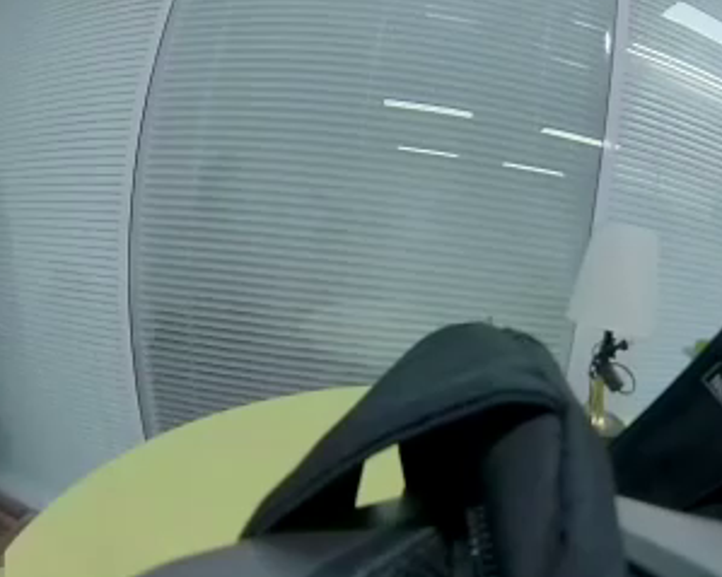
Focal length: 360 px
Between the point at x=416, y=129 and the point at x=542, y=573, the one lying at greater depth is the point at x=416, y=129.
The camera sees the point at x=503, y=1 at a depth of 677 millimetres.
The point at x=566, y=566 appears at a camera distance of 57 millimetres.
